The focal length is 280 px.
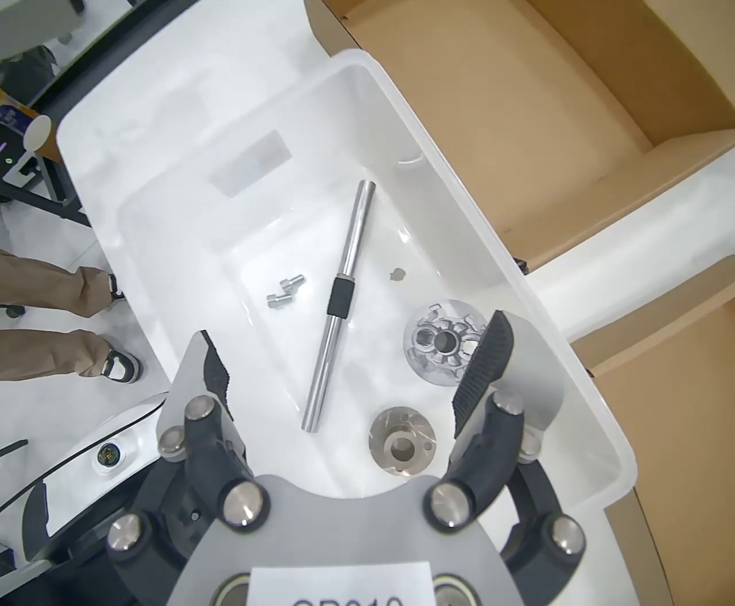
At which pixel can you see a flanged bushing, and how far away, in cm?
(401, 443), 22.3 cm

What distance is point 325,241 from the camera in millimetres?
261

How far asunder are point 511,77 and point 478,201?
5.12 inches

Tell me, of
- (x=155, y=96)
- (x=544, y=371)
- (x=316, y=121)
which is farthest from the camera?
(x=155, y=96)

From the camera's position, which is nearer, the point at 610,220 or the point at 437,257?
the point at 610,220

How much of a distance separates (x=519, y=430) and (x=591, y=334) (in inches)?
7.87

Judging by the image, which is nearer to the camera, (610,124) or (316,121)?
(316,121)

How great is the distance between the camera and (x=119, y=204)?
29.3cm

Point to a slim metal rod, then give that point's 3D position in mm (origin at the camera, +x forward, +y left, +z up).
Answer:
(340, 305), at (237, 21, -6)

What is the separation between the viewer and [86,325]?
855 millimetres

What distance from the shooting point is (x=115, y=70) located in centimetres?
31.6

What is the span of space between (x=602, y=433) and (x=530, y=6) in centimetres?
37.5

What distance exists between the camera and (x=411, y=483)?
0.203 ft

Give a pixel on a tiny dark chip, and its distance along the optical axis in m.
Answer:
(397, 275), 0.249 m

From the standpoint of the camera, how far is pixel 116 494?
0.459 metres

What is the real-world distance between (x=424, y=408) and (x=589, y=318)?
0.514 feet

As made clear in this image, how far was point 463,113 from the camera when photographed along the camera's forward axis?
255 millimetres

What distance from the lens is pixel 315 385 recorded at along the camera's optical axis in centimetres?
24.3

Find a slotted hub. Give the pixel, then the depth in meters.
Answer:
(438,344), 0.237 meters

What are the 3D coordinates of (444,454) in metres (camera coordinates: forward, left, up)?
(0.230, -0.065, -0.128)

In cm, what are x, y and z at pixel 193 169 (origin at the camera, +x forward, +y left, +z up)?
(18.5, 11.8, 8.9)
